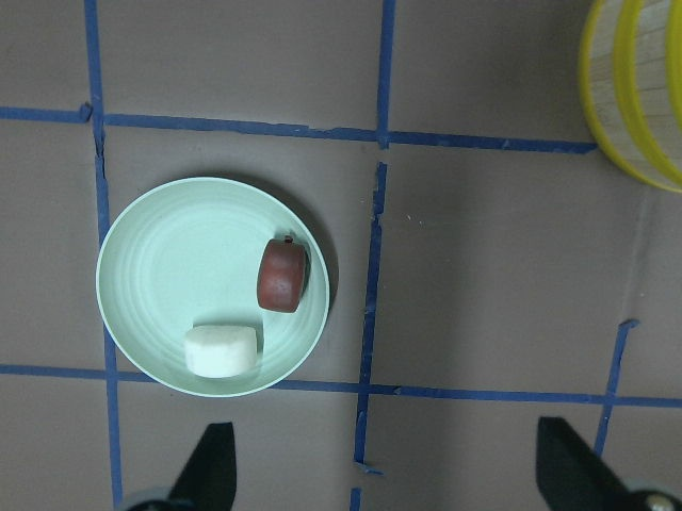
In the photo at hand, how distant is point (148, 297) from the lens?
17.58 inches

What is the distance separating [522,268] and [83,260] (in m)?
0.397

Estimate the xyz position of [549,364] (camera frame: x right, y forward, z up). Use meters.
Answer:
(0.198, 0.476, -0.103)

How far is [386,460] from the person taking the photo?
1.631 ft

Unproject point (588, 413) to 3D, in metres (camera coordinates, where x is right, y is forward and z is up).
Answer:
(0.243, 0.489, -0.155)

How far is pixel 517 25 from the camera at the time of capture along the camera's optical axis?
404mm

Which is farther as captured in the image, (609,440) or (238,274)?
(609,440)

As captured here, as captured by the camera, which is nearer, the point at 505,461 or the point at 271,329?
the point at 271,329

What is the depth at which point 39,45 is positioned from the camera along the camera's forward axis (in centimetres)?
40.1

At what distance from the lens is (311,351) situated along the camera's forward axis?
18.41 inches

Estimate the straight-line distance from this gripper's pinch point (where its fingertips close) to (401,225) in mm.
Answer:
296

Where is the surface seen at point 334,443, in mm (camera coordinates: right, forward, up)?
(-10, 491, -185)

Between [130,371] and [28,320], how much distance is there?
0.103 metres

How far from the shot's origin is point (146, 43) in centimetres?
40.2

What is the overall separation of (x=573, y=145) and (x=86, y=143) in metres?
0.417

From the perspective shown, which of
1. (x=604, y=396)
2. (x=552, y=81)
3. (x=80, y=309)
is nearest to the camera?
(x=552, y=81)

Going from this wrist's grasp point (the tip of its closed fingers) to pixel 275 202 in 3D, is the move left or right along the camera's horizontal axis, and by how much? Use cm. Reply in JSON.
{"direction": "left", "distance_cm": 6.9}

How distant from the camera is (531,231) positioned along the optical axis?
1.459 feet

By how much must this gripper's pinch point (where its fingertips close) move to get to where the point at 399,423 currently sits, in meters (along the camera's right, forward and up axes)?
(0.042, 0.327, -0.106)

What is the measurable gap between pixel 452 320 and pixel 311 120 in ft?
0.729

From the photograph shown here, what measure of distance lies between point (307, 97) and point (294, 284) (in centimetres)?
15.7

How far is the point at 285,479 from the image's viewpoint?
50.0 centimetres

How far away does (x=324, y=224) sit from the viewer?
17.29 inches

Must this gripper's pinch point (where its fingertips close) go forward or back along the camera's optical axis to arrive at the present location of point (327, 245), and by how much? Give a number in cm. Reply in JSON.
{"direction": "forward", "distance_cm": 28.4}

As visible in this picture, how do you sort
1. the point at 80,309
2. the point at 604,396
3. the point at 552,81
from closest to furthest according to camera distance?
the point at 552,81
the point at 80,309
the point at 604,396

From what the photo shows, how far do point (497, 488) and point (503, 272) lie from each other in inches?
9.08
